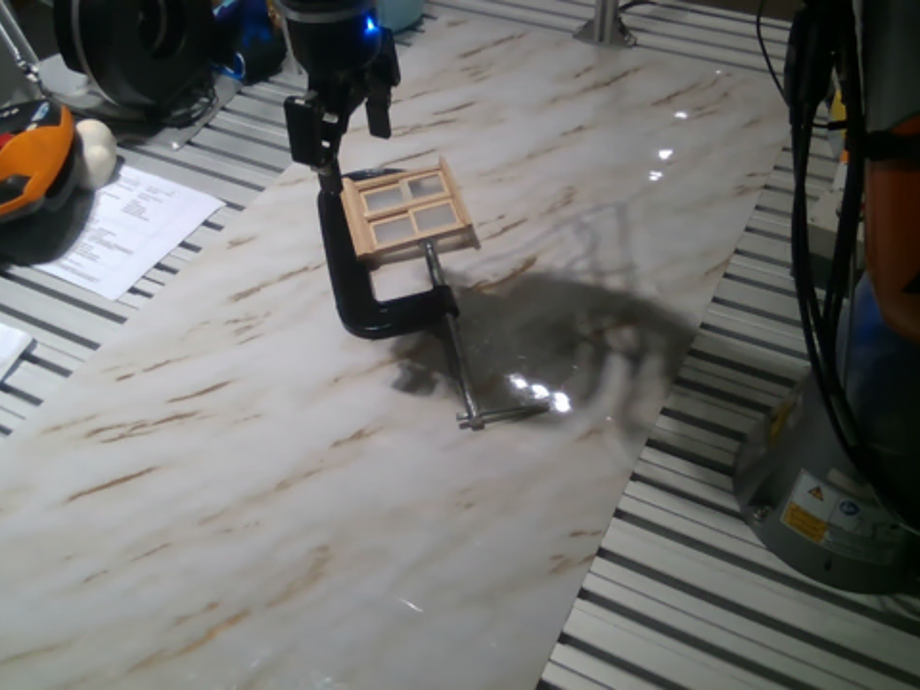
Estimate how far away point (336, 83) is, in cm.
74.6
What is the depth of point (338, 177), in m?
0.795
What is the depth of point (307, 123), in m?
0.732
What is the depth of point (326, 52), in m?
0.714
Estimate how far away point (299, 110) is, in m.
0.727
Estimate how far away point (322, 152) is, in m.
0.757
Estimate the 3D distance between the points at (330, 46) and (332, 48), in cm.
0.2
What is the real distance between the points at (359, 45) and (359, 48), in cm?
0.3
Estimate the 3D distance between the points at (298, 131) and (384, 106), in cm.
12.3
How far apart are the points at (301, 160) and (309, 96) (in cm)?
5.5
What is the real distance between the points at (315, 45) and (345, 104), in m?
0.062
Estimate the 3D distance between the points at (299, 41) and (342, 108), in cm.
6.7
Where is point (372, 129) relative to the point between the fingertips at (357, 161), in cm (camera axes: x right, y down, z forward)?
1.2, -3.7, 2.3
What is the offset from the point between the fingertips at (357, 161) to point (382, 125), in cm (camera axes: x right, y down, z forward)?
2.2, -3.8, 1.4
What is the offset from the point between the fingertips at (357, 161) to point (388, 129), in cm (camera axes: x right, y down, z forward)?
2.8, -3.4, 1.4
